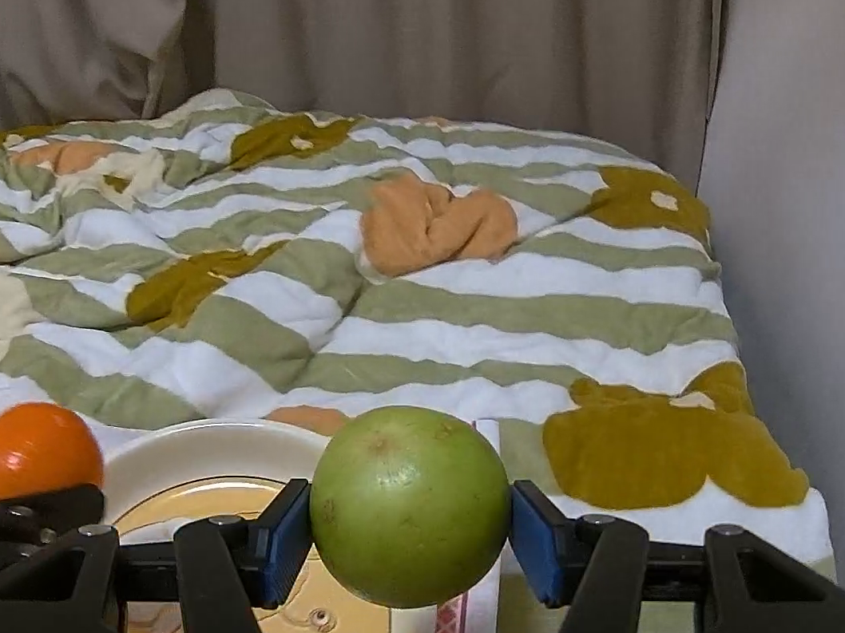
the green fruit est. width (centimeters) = 4.2
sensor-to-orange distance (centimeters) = 18.1
